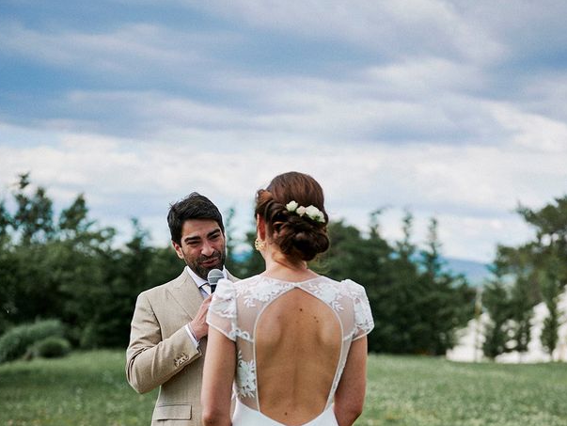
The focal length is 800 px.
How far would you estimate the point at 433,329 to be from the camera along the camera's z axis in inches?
1802

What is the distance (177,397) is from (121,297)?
105ft

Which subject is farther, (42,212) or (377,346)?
(42,212)

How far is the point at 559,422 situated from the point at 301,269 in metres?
13.0

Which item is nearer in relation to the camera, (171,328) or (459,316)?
(171,328)

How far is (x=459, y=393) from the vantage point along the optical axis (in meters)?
19.7

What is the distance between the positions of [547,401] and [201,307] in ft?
55.2

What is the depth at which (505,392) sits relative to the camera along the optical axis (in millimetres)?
20486

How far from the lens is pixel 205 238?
3.98 m

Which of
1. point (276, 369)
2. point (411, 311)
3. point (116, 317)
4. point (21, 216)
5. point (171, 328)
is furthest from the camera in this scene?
point (21, 216)

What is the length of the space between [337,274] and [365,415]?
29.2 meters

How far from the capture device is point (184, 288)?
13.3 feet

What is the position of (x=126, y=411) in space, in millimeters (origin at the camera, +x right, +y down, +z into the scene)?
(-2865, 3620, 14555)

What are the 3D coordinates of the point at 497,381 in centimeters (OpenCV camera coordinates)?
(660, 518, 2450)

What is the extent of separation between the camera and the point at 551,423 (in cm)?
1452

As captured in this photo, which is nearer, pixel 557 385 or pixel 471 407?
pixel 471 407

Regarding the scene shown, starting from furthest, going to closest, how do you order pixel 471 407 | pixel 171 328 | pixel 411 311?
pixel 411 311 > pixel 471 407 > pixel 171 328

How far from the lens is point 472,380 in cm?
2455

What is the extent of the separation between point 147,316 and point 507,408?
46.8 feet

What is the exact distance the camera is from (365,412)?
15702 millimetres

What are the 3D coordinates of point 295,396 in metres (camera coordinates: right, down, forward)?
(0.05, 0.72, 3.14)

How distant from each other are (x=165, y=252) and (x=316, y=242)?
110ft

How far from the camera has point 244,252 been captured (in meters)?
40.4
